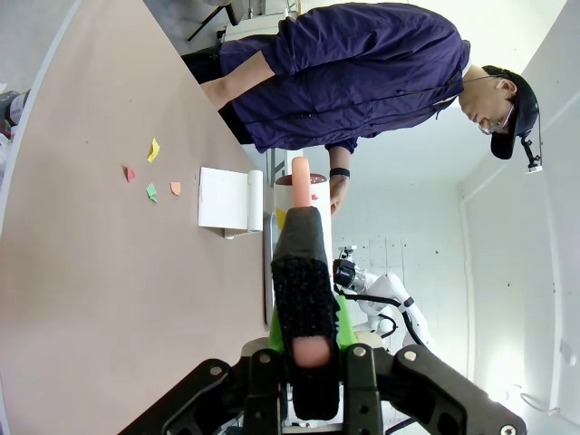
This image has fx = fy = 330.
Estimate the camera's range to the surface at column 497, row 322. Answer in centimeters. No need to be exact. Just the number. 298
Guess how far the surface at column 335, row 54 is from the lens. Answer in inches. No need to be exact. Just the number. 27
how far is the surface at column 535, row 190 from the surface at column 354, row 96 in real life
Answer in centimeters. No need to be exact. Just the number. 236
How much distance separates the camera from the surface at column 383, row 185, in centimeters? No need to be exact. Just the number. 455
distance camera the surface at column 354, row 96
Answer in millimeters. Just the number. 771
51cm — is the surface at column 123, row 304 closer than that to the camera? yes
